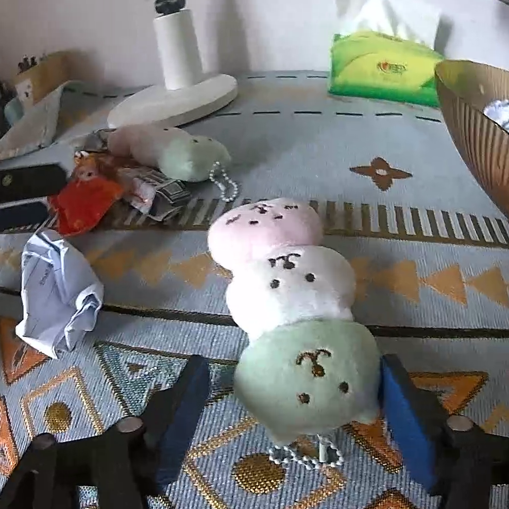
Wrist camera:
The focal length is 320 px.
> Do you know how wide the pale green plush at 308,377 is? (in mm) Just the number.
50
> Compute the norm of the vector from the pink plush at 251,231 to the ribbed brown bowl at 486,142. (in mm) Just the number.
119
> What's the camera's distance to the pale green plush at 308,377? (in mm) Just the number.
96
